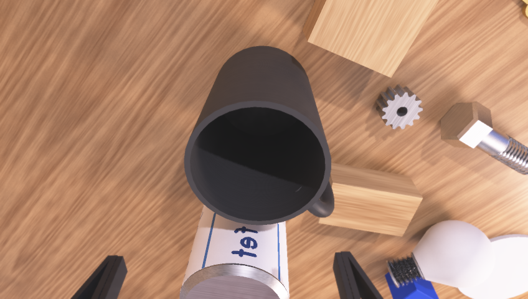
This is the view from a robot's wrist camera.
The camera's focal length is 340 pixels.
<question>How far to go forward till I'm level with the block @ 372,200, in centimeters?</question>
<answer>12.2</answer>
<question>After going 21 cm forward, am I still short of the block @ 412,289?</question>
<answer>no</answer>
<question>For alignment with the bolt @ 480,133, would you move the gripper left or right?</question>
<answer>right</answer>
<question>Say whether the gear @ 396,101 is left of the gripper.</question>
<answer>no</answer>
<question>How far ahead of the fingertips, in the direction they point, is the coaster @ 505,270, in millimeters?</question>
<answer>140</answer>
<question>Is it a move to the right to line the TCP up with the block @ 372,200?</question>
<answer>yes</answer>
